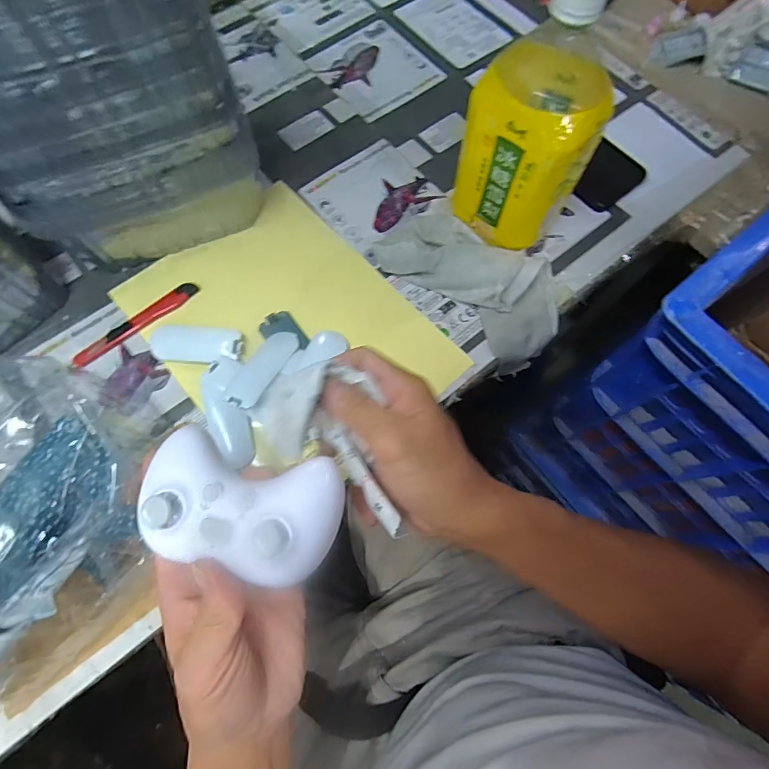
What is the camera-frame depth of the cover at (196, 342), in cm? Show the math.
Edge pixels: (148, 341), (242, 347)
Actual size across the view ≈ 8.5 cm
Size in pixels = √((242 − 148)² + (347 − 341)²) = 94 px
Focal length ≈ 420 px
Distance from the camera = focal length × actual size / size in pixels = 420 × 8.5 / 94 = 38.0 cm
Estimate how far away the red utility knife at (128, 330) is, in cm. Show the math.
Edge pixels: (73, 366), (196, 285)
Actual size across the view ≈ 13.7 cm
Size in pixels = √((196 − 73)² + (366 − 285)²) = 147 px
Distance from the camera = focal length × actual size / size in pixels = 420 × 13.7 / 147 = 39.1 cm
